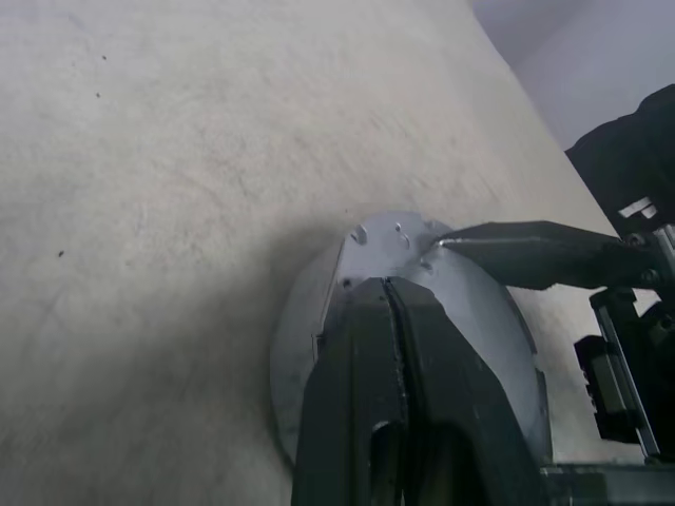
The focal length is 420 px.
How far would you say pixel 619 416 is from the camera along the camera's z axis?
0.13 meters

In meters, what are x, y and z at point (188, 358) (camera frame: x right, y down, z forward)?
(-0.034, 0.023, 0.095)

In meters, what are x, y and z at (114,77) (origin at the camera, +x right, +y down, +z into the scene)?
(-0.064, -0.052, 0.117)

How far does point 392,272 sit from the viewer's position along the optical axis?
0.11m

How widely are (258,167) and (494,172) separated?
186mm

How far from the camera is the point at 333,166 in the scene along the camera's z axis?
16.5cm

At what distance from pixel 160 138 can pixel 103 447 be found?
3.18 inches

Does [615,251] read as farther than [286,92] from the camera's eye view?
No

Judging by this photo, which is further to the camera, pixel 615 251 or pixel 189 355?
pixel 615 251

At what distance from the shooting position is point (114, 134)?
0.358 ft

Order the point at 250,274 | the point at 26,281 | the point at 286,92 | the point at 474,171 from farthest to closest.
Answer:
the point at 474,171 → the point at 286,92 → the point at 250,274 → the point at 26,281

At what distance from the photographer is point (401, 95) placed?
236mm

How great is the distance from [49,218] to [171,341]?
0.124 ft

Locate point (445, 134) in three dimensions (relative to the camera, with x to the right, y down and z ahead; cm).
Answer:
(6.4, -7.4, 24.9)

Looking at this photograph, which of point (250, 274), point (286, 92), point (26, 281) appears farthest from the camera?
point (286, 92)

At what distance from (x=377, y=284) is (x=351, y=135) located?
0.11 metres

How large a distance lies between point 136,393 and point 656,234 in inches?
6.00

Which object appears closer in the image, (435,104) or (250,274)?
(250,274)

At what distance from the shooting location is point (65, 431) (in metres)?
0.08

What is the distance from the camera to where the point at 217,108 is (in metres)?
0.14

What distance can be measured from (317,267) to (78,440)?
0.205 ft

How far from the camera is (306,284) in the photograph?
108 millimetres

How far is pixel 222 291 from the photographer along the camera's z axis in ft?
0.35
